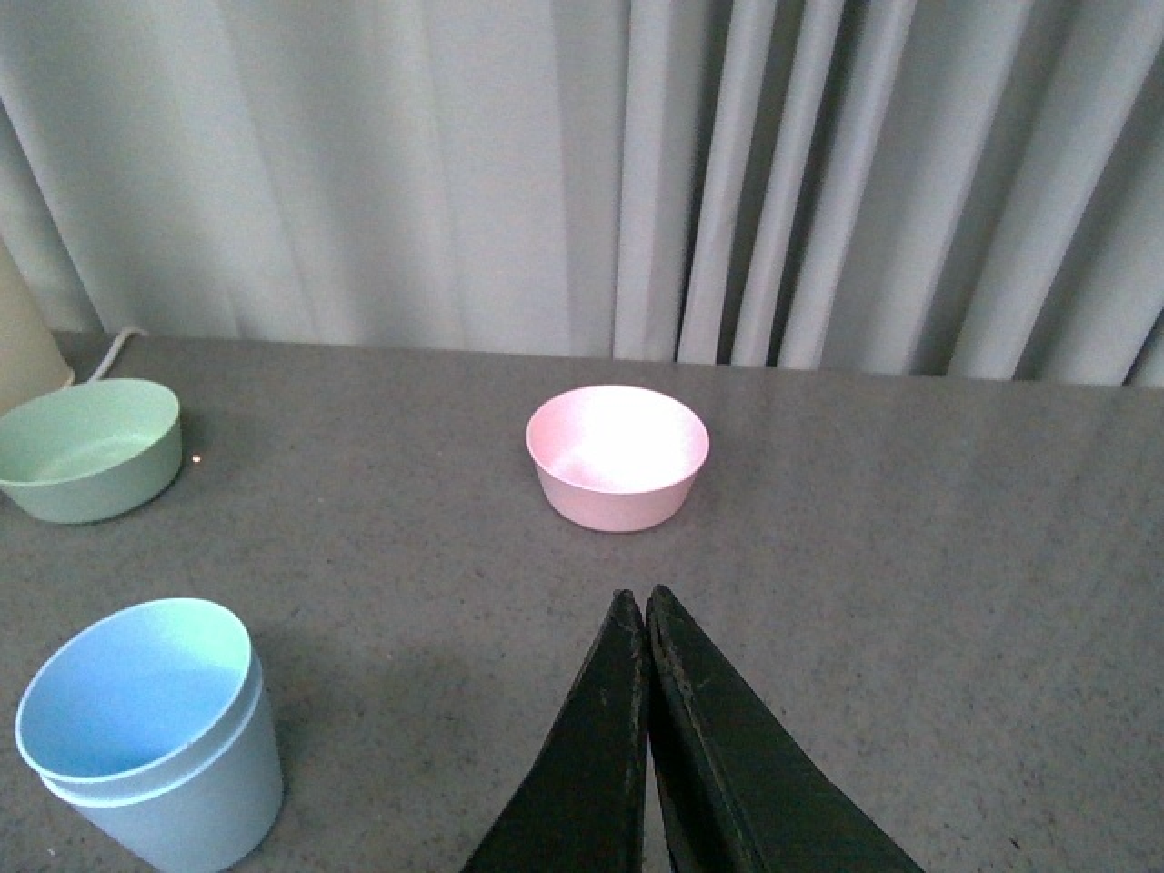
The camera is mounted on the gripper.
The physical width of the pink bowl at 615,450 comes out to 4 in.
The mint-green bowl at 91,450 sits 20 in from the camera.
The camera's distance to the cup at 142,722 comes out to 12 in.
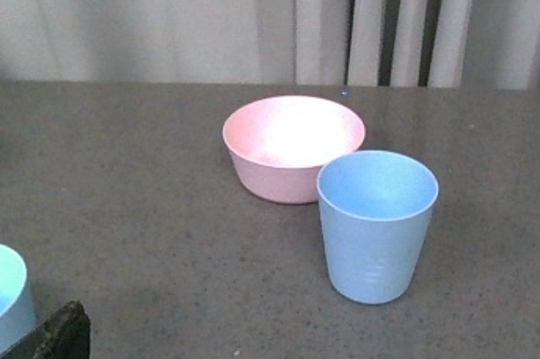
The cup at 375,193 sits 17 in from the camera.
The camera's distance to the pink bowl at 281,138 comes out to 23 in.
